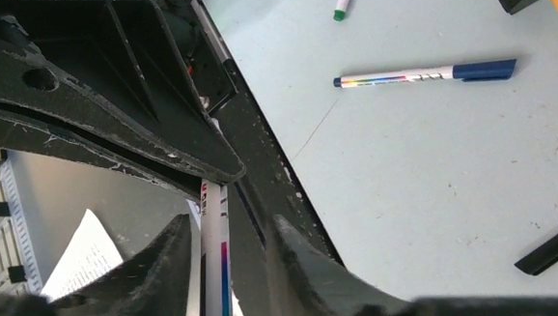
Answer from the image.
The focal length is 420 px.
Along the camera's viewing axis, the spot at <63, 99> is 12 centimeters out.
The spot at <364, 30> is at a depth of 39 centimeters.
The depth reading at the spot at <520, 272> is 32 centimeters.
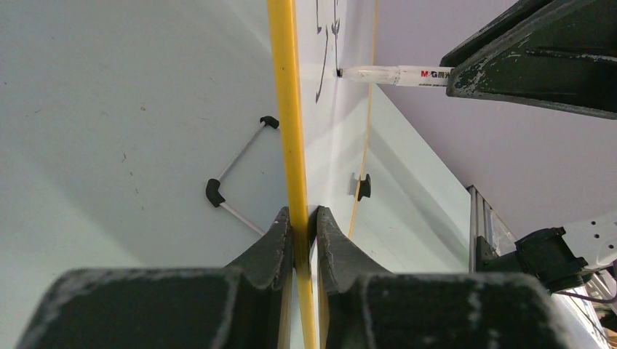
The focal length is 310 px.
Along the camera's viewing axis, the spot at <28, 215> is 19 centimeters out.
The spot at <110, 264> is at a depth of 20 centimeters.
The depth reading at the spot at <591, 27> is 14 centimeters.
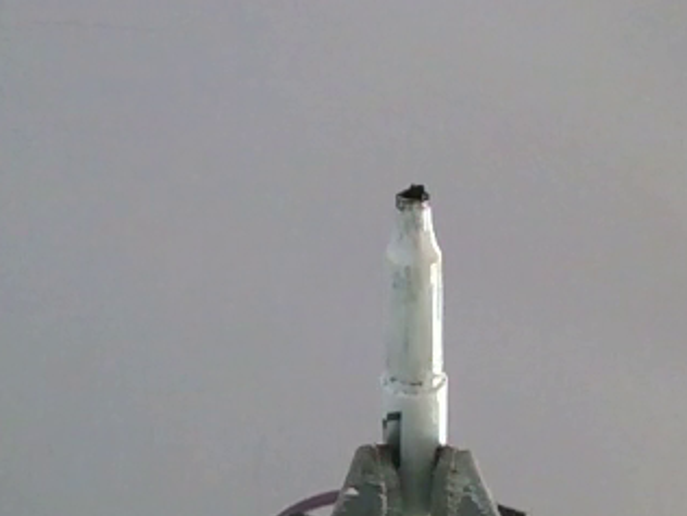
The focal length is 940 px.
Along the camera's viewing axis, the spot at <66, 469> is 75 centimeters out.
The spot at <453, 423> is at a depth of 76 centimeters.
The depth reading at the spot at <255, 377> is 76 centimeters.
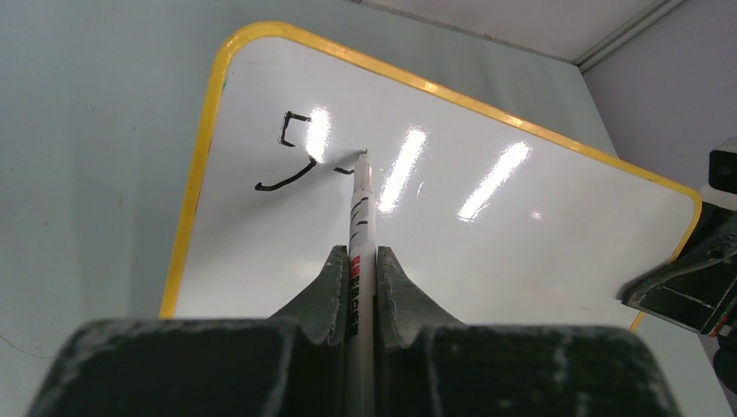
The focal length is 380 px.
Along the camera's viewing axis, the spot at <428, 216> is 22 centimeters out.
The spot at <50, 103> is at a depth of 30 centimeters.
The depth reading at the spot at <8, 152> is 27 centimeters.
